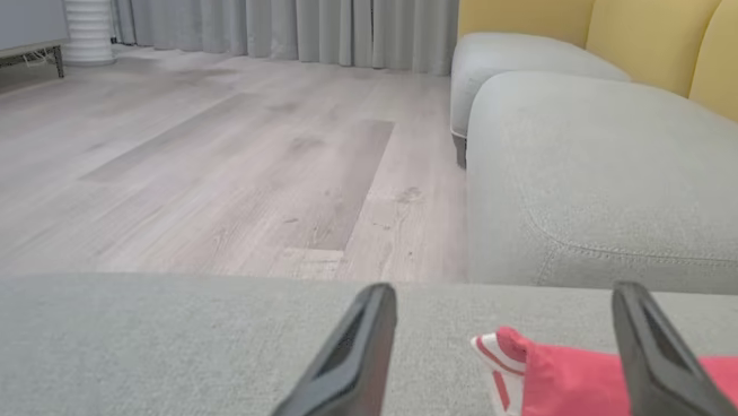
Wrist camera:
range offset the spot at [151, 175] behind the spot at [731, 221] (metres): 1.1
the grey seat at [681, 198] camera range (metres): 0.6
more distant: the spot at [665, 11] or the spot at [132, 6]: spot at [132, 6]
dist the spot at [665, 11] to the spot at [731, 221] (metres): 1.4
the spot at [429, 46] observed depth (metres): 3.5
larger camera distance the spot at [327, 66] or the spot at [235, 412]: spot at [327, 66]
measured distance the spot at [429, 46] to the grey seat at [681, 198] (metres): 3.1
